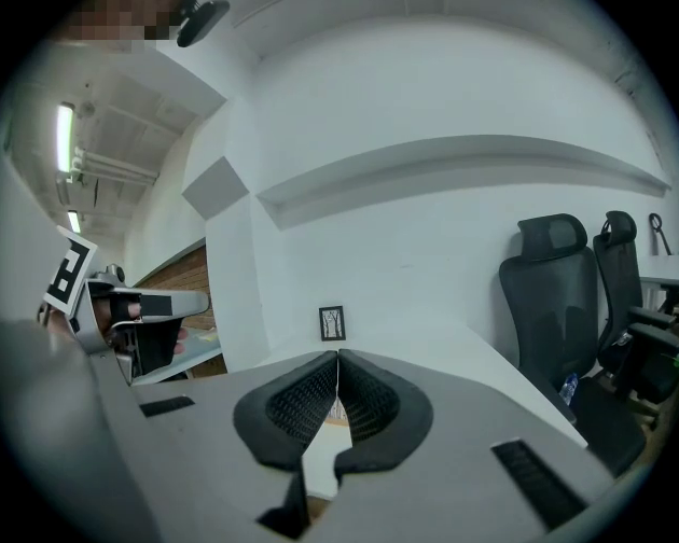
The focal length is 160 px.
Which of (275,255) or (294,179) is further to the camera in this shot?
(275,255)

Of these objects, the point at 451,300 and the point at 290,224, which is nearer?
the point at 451,300

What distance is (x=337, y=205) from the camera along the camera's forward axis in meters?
0.716

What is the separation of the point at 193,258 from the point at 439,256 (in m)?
1.729

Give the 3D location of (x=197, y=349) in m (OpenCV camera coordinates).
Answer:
(-0.826, 0.458, 0.721)

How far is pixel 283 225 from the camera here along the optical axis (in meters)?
0.808

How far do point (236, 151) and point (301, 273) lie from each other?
25.79 inches

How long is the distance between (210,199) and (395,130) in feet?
2.943

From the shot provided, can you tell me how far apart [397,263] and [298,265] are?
0.462 m

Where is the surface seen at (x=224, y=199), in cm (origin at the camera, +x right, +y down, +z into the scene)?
(-56.7, -35.4, 67.1)

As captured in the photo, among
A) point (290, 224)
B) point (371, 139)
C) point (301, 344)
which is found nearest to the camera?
point (371, 139)

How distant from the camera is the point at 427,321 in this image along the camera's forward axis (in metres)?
0.610

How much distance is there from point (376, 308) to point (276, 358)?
455 millimetres

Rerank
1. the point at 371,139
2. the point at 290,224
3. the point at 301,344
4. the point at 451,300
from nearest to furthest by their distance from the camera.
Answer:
the point at 371,139, the point at 451,300, the point at 301,344, the point at 290,224

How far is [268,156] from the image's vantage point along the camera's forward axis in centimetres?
64.0

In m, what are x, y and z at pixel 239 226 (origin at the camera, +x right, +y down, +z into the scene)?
(-0.455, -0.204, 0.665)

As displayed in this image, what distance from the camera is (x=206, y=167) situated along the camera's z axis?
0.543 meters

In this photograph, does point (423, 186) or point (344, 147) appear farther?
point (423, 186)

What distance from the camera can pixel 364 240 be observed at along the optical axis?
26.95 inches

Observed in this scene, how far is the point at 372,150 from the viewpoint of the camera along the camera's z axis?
19.85 inches

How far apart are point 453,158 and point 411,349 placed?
31.87 inches

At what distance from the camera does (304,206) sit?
0.768 metres

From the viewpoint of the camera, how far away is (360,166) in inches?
23.71
